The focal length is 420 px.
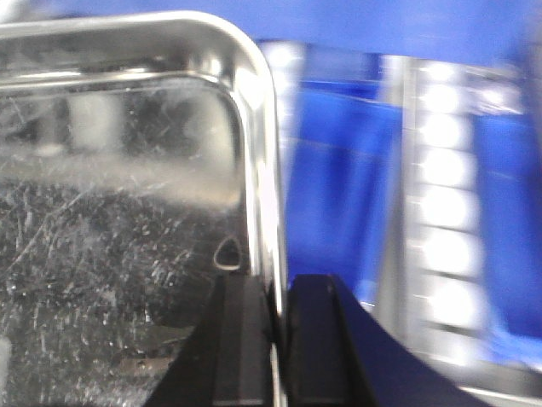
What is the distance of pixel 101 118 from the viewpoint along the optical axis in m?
0.16

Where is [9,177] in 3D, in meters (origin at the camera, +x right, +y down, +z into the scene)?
(-0.102, -0.010, 0.165)

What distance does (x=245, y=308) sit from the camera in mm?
98

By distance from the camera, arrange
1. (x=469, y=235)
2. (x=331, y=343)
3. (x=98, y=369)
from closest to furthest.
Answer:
(x=331, y=343) → (x=98, y=369) → (x=469, y=235)

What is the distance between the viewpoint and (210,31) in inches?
6.09

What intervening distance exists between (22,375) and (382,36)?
1.136 ft

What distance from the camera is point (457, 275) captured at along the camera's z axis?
0.29 m

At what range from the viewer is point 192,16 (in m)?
0.15

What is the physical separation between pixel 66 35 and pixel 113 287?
99 mm

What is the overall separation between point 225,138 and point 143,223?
0.04 m

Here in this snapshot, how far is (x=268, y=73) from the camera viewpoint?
6.24 inches

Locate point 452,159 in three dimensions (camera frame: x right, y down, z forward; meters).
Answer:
(0.148, -0.036, 0.346)

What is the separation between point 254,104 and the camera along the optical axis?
16.3 centimetres

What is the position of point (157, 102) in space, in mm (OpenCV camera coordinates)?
(-43, -38, 159)

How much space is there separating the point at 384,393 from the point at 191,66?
0.441ft

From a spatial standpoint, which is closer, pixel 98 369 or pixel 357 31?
pixel 98 369

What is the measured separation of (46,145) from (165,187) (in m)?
0.05

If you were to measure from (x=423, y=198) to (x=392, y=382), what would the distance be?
0.922ft

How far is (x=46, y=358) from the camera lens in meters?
0.14

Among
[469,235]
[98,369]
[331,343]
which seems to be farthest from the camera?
[469,235]

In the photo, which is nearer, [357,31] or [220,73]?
[220,73]

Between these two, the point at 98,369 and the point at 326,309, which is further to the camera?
the point at 98,369

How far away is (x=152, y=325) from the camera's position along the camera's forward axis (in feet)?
0.46
